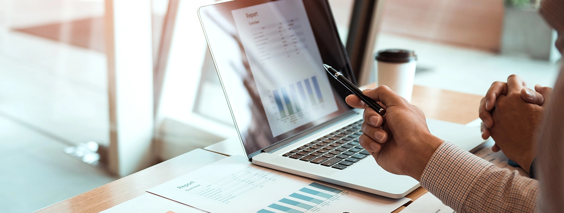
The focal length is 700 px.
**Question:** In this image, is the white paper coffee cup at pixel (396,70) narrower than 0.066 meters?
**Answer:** no

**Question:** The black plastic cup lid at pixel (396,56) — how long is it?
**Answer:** Estimated 0.08 meters.

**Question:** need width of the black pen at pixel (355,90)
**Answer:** Roughly 0.01 meters.

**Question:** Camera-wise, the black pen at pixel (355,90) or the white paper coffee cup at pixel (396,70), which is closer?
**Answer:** The black pen is closer to the camera.

